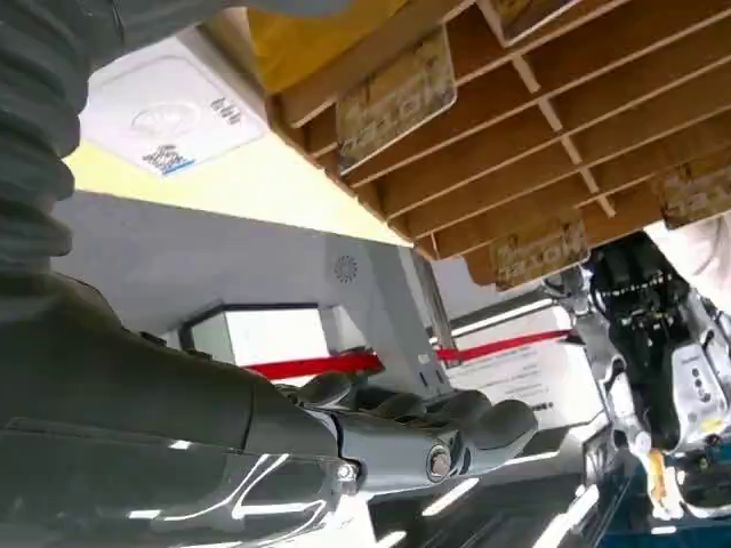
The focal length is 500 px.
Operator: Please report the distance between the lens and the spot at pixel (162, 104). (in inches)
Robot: Approximately 9.8 in.
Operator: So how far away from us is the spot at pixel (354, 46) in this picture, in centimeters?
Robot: Depth: 20.3 cm.
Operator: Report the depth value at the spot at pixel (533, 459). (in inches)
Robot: Its depth is about 277.8 in.
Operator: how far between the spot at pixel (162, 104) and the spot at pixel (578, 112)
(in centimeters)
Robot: approx 19.8 cm
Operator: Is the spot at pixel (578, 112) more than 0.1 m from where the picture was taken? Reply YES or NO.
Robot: YES
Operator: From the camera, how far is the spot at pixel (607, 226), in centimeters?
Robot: It's roughly 27.3 cm from the lens.
